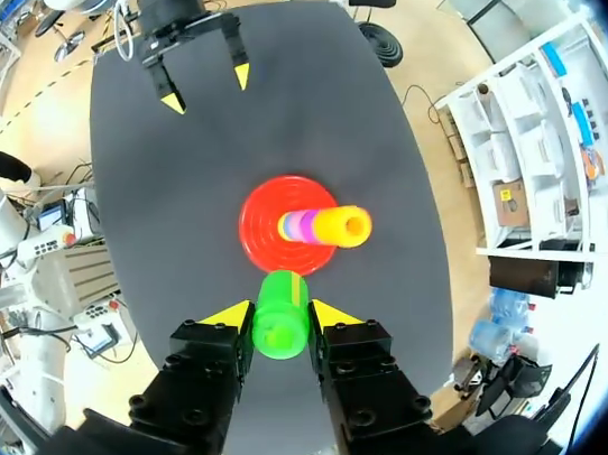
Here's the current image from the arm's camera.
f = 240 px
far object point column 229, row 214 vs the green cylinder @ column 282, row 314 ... point column 229, row 214
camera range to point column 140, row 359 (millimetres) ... 992
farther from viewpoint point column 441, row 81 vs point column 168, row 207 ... point column 441, row 81
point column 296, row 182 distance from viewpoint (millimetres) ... 387
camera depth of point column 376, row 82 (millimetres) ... 438
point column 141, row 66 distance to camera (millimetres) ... 335
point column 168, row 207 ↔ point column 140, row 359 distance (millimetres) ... 1260
